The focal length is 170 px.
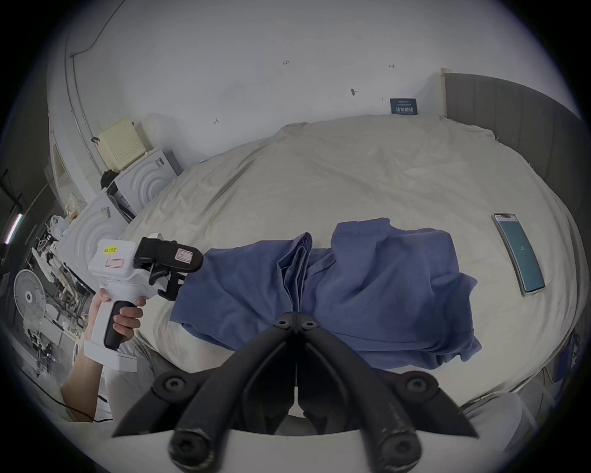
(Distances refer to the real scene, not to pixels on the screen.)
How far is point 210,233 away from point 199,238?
3.2 cm

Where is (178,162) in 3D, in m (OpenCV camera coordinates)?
(-1.163, -0.732, 1.382)

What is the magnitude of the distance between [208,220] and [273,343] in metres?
0.42

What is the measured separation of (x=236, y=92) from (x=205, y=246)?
1.13 meters

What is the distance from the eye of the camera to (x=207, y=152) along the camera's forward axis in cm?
126.5

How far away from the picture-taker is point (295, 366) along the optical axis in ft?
0.27

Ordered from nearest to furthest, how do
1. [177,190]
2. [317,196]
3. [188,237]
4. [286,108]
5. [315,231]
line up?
[315,231] < [317,196] < [188,237] < [177,190] < [286,108]

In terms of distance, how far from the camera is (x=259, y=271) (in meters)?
0.22

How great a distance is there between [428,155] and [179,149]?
1.81m

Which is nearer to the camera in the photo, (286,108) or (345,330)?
(345,330)

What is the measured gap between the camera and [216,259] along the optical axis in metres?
0.26

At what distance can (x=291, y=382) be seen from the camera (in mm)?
78

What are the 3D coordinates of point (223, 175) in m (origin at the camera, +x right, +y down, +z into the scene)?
(-0.297, -0.252, 0.652)

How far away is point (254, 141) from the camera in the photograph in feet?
3.22

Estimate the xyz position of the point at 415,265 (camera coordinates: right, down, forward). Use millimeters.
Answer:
(117, 28, 144)

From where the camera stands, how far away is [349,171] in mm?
389

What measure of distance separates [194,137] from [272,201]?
1.35 metres

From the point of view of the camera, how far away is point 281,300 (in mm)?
192

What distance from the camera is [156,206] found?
746 millimetres

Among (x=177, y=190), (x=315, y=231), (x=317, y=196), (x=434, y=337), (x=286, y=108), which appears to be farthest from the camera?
(x=286, y=108)

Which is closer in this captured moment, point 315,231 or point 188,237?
point 315,231

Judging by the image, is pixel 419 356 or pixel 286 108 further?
pixel 286 108

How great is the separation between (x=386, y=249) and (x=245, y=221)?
0.29m
